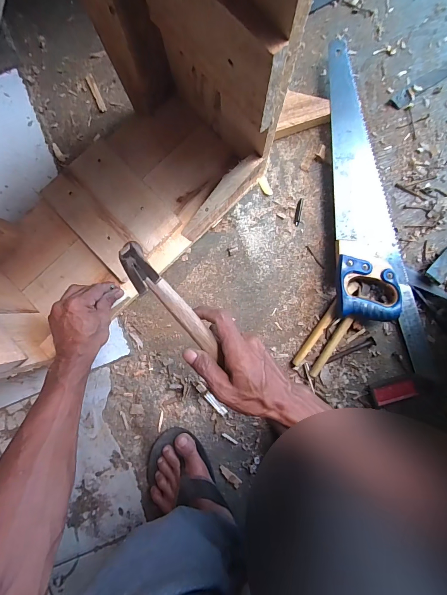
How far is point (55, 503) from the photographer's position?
0.985 ft

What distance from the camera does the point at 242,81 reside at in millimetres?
325

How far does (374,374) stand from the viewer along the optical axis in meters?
0.539

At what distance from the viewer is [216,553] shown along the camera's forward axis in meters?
0.347

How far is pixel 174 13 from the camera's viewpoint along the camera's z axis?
0.330 metres

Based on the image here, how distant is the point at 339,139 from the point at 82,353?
53.6 centimetres

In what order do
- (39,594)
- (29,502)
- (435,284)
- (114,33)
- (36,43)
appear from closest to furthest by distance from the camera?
(39,594)
(29,502)
(114,33)
(435,284)
(36,43)

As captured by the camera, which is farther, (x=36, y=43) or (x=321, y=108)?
(x=36, y=43)

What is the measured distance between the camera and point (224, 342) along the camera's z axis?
0.329m

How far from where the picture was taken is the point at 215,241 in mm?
563

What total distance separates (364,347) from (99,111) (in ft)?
2.158

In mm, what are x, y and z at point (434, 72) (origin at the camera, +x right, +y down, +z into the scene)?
(374, -401, 542)

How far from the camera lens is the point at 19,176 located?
0.571 m

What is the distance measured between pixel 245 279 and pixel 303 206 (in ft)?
0.555

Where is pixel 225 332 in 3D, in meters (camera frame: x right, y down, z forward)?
(0.002, 0.038, 0.330)

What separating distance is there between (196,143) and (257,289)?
28.8 centimetres

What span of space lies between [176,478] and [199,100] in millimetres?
635

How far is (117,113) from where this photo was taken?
58.1cm

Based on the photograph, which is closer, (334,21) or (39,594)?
(39,594)

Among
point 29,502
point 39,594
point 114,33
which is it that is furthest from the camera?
point 114,33

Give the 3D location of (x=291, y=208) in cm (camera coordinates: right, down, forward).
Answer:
(12.4, -16.2, 55.4)

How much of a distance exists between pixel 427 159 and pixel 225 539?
2.280 ft

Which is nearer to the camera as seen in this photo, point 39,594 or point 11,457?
point 39,594
